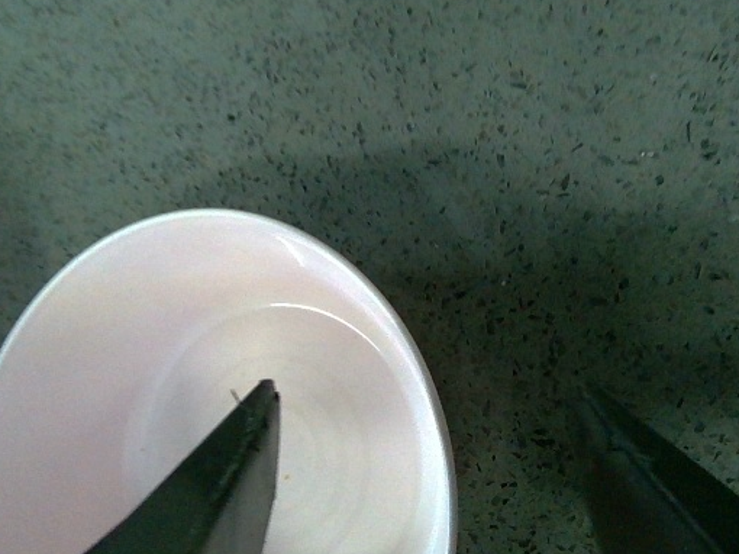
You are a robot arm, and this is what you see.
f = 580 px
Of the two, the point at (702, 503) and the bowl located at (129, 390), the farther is the bowl located at (129, 390).
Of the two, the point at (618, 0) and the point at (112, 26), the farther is the point at (112, 26).
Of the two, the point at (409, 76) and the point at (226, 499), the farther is the point at (409, 76).
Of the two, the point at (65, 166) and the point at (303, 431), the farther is the point at (65, 166).
